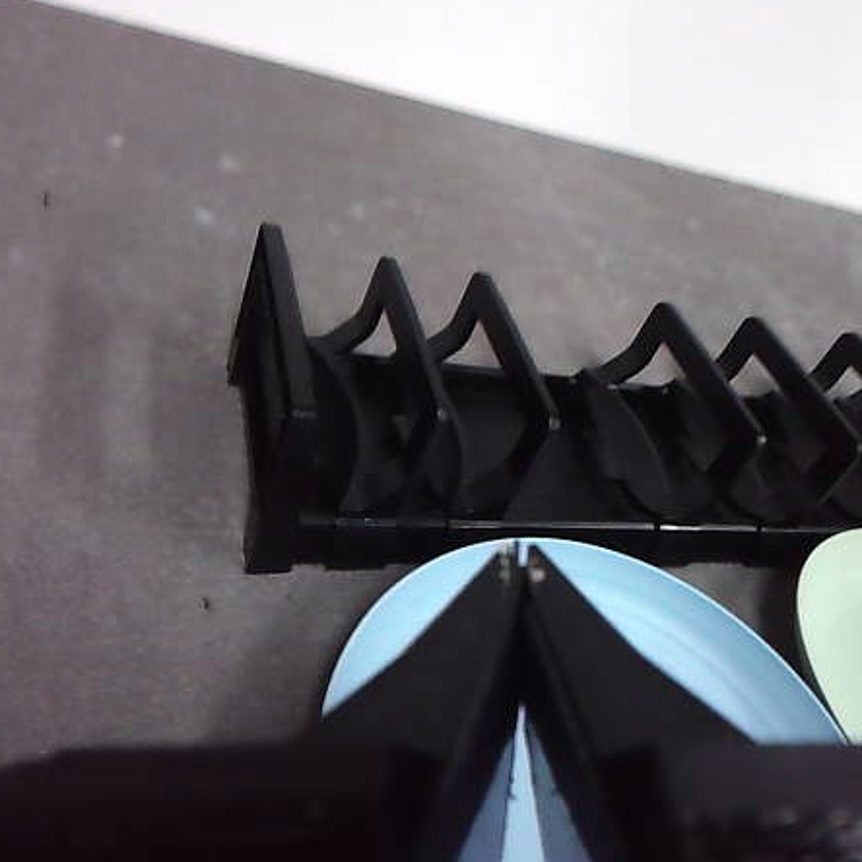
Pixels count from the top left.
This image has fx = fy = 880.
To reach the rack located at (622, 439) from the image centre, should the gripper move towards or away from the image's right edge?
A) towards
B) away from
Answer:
A
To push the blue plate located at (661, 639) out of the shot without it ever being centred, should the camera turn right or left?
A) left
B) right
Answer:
A
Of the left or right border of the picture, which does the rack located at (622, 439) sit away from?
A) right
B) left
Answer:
B
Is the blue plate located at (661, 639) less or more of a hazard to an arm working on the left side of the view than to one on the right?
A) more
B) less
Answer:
B
